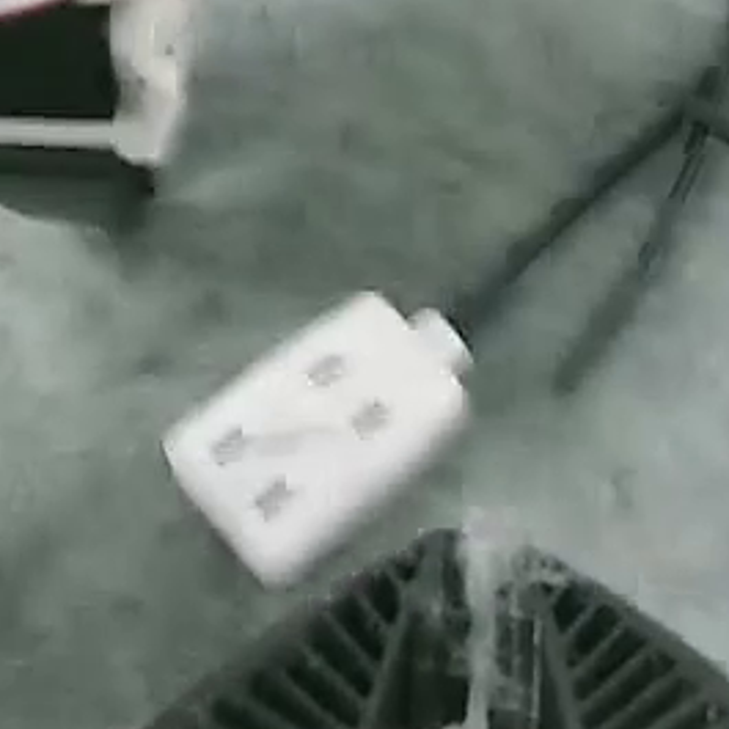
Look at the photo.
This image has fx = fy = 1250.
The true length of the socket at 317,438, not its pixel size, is 5.8 centimeters.
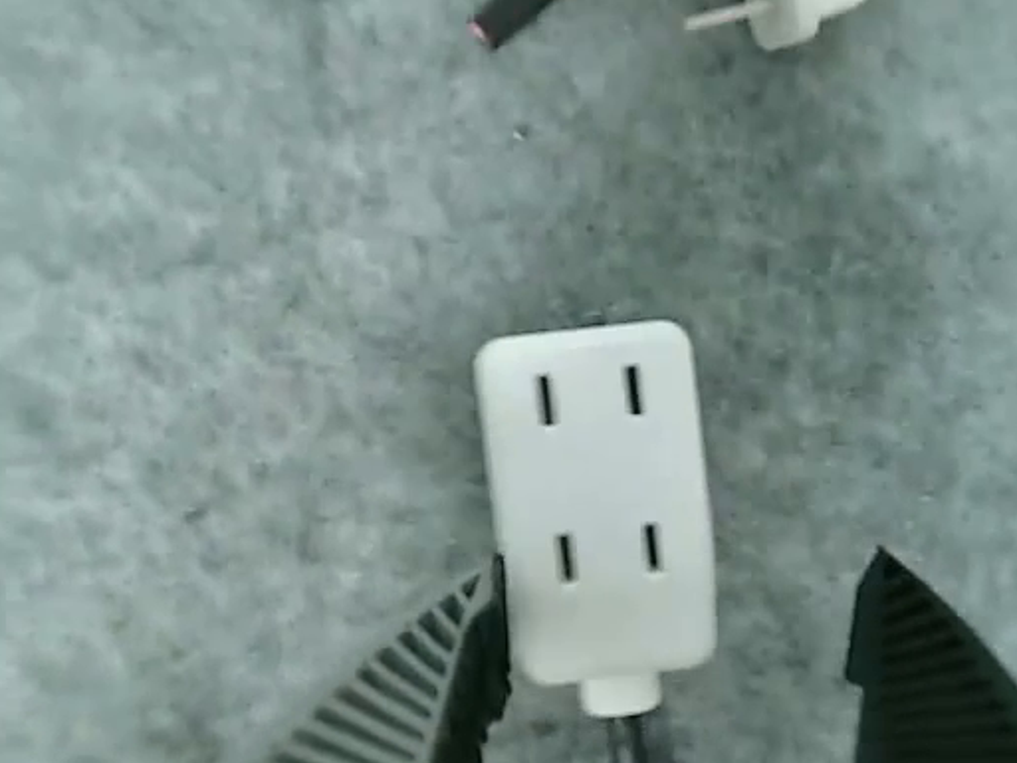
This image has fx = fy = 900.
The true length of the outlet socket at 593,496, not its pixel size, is 5.7 centimeters.
